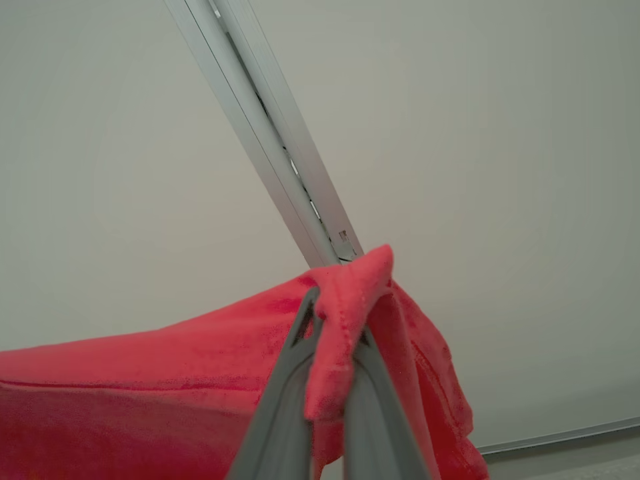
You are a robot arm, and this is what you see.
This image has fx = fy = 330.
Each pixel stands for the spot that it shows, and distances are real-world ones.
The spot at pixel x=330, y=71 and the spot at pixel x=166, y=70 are 181 mm apart.
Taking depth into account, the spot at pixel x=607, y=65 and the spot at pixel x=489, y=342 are 319 mm apart.
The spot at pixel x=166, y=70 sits 373 mm from the camera.
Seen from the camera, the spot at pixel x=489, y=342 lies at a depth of 415 mm.
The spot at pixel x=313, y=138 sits 375 mm from the camera.
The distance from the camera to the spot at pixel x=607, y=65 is 295 mm.
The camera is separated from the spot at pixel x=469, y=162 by 350 mm.
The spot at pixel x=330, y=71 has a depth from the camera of 350 mm.
